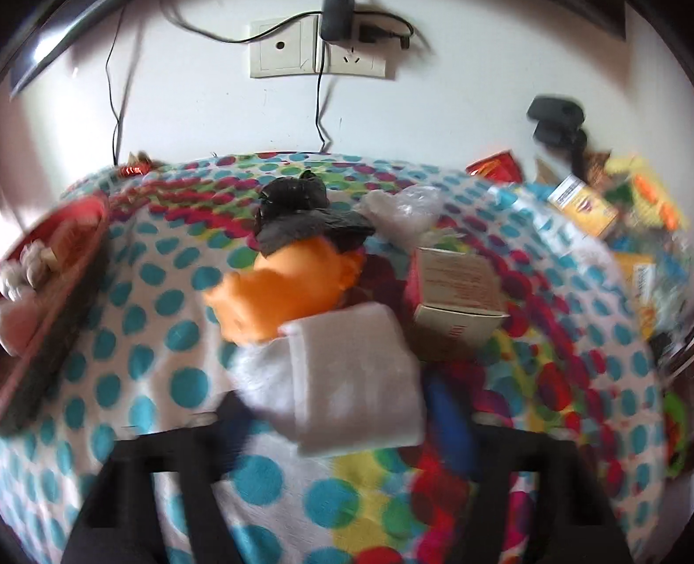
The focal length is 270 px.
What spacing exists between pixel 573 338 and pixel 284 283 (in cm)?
21.1

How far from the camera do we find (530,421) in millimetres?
108

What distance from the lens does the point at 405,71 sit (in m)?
0.253

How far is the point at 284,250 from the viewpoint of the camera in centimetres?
12.4

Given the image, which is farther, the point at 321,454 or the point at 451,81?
the point at 451,81

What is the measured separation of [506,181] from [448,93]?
15.3 centimetres

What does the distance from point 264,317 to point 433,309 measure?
2.81 inches

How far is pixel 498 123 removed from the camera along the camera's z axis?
28.3cm

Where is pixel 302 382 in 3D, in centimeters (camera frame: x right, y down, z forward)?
(-1.5, 3.3, 8.5)

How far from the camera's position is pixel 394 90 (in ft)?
0.899

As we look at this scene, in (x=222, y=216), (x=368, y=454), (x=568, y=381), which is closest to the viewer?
(x=368, y=454)

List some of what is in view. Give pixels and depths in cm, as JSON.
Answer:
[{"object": "white cloth", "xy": [355, 385], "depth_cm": 9.0}, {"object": "orange toy", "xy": [285, 288], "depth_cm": 11.8}]

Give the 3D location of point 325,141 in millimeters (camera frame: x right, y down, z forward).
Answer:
(-29, -190, 333)

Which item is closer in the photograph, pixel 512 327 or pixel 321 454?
pixel 321 454

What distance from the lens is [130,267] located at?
0.556 ft

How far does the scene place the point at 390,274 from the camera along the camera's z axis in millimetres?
186

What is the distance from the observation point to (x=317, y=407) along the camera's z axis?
82 millimetres

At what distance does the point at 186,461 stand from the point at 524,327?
0.199 metres
